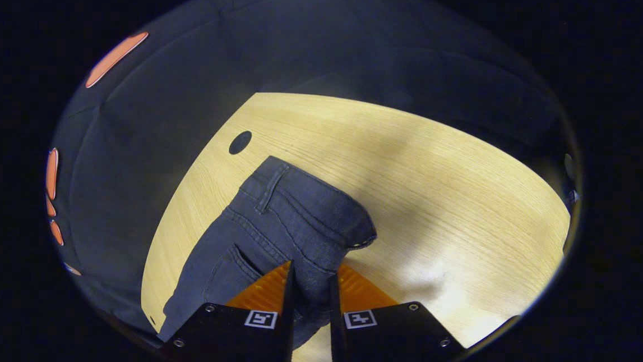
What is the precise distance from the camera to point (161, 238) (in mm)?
310

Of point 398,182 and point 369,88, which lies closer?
point 398,182

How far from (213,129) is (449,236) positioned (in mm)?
510

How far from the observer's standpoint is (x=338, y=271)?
0.387 ft

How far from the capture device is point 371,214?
0.167 meters

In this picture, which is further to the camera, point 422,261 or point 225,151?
point 225,151

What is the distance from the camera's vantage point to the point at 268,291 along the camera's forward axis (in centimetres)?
8.6

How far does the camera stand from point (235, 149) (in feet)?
1.035

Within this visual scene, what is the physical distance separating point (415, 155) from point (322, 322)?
205mm

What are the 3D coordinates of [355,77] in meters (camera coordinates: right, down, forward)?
(0.110, -0.365, 0.474)

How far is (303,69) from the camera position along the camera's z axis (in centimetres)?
42.5

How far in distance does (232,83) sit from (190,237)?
406 millimetres

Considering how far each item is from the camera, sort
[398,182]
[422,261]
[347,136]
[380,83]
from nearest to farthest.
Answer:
1. [422,261]
2. [398,182]
3. [347,136]
4. [380,83]

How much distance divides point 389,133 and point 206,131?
0.411 meters

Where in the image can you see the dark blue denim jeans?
(280, 226)

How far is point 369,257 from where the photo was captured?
14.8cm

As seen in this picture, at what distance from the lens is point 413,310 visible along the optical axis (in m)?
0.056

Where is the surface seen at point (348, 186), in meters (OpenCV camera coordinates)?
(0.029, 0.007, 0.191)
